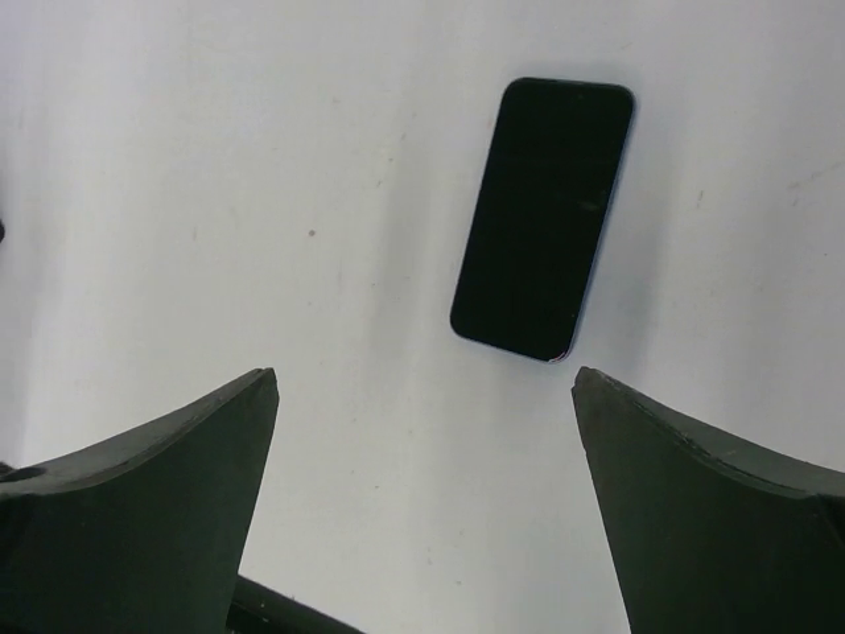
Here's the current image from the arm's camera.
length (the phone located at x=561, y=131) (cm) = 14.5
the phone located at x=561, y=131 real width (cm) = 6.9
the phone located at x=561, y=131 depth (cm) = 27.0
